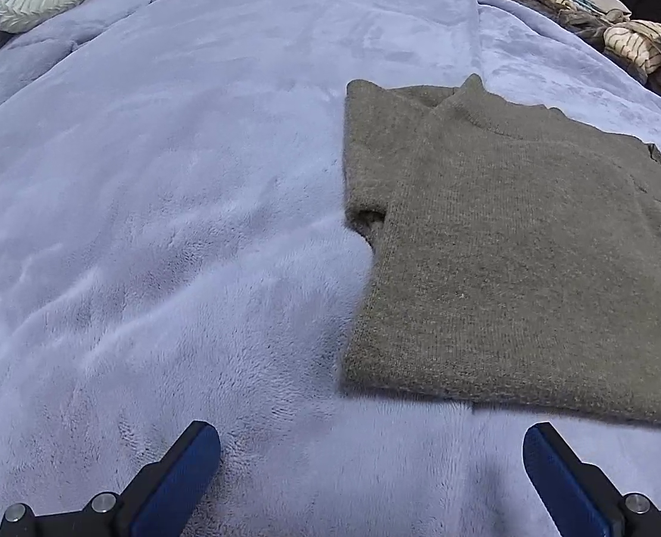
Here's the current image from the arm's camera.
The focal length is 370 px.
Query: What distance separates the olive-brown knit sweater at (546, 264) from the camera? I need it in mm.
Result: 166 mm
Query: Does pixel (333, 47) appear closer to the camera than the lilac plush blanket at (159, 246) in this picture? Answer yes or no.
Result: no
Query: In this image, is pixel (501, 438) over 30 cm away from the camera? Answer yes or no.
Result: no
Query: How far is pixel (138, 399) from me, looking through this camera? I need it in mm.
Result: 120 mm
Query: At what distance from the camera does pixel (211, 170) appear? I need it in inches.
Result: 8.0 in
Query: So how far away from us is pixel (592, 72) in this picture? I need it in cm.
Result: 38.4 cm
